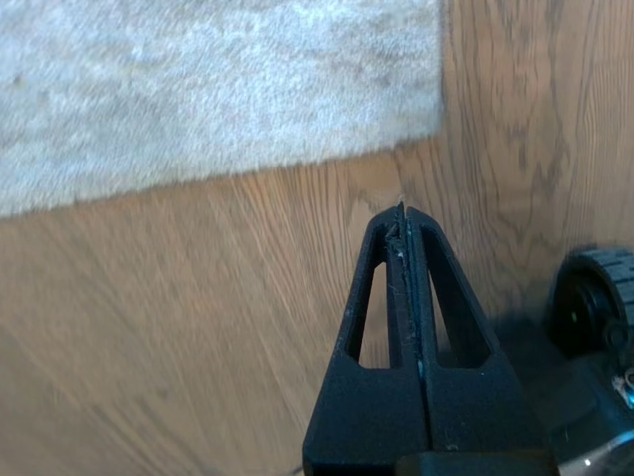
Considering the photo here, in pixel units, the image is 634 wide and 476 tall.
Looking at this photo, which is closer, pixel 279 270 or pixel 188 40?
pixel 188 40

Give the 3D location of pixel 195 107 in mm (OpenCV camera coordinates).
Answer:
(-100, -108, 409)

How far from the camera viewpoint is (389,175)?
1.545 feet

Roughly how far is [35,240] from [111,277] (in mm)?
75

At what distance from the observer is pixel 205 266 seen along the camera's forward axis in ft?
1.678

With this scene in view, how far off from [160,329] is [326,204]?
0.242 m

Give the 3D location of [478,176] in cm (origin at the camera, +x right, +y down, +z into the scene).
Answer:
(16.7, -6.3, 47.9)

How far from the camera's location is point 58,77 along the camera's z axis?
1.282 ft

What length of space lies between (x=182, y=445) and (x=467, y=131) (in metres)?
0.569

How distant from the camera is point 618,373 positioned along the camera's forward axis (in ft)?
1.291

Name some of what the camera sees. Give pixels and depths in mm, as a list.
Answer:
- ribbed black wheel (622, 286): 455 mm

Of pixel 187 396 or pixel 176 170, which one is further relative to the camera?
pixel 187 396

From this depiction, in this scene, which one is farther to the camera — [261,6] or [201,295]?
[201,295]

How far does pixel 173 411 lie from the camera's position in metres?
0.641

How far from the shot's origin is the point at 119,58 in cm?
38.5

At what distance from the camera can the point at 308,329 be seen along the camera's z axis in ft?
1.895

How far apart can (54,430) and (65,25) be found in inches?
20.16

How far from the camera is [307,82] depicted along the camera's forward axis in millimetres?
392
